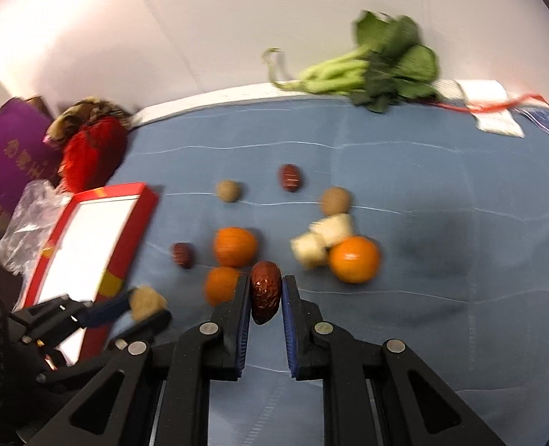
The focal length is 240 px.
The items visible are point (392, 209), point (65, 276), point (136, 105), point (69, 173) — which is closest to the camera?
point (392, 209)

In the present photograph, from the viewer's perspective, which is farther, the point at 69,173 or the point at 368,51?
the point at 69,173

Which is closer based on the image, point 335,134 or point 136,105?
point 335,134

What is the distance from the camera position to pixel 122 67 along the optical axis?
0.337 meters

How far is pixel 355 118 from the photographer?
237 millimetres

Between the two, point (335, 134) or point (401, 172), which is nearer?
point (401, 172)

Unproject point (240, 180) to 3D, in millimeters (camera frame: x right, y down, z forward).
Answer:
(-35, -44, 241)

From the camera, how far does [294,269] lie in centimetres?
18.1

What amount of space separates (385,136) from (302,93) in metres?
0.143

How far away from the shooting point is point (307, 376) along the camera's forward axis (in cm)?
6.3

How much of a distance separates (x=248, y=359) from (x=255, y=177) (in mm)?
170

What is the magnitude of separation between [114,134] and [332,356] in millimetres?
464

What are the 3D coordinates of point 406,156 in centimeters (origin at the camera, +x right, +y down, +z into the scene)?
(12.5, -6.2, 19.1)

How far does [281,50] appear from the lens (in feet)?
0.898

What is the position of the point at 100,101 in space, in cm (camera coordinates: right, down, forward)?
(-36.8, -26.1, 35.1)

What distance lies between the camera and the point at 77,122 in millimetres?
346

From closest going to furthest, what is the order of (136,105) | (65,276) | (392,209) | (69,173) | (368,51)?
(392,209), (368,51), (65,276), (69,173), (136,105)

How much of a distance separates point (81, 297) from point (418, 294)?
369mm

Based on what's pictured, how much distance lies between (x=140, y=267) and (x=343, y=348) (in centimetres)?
23.2

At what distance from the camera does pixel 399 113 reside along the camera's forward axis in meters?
0.218

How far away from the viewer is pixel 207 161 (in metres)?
0.272

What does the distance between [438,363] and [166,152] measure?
39.6cm

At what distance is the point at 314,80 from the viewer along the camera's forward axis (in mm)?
268
